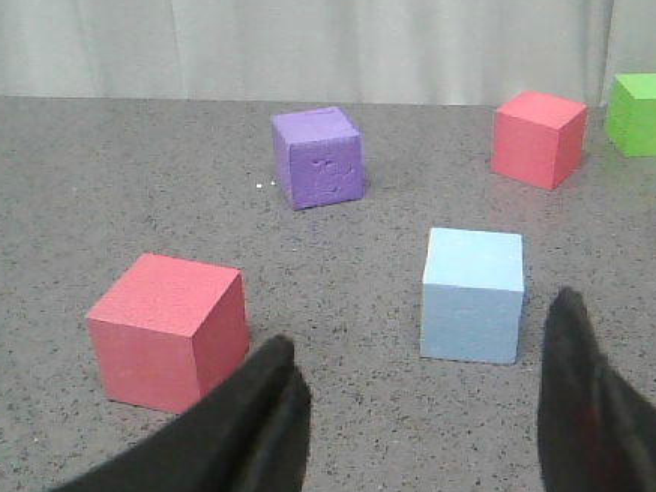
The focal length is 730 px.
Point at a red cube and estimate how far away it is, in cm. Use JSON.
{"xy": [168, 329], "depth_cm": 38.0}
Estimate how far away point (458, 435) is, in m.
0.405
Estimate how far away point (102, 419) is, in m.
0.407
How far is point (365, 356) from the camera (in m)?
0.455
